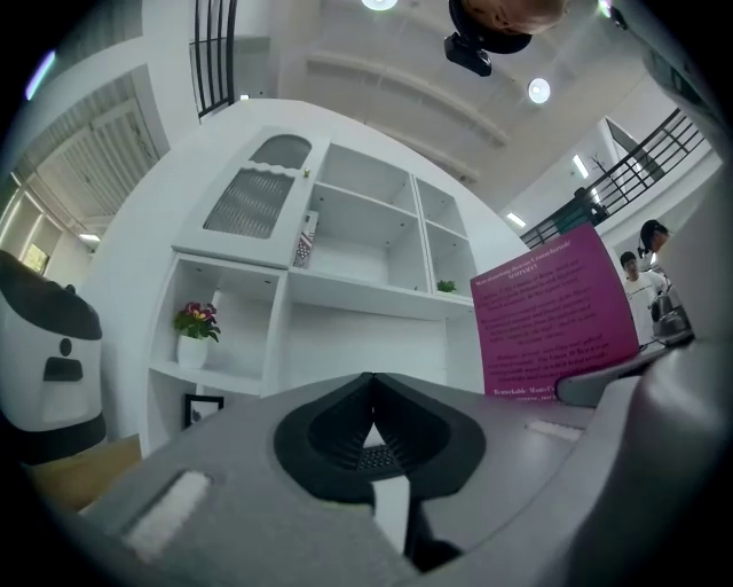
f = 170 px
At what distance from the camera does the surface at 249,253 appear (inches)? 13.0 in.
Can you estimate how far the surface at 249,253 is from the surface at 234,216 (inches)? 5.2 in.
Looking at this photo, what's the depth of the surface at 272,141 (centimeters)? 48.3 cm.
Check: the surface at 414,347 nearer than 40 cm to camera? No.
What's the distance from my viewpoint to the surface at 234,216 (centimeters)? 34.9 cm.
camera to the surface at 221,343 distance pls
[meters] 0.471 m.
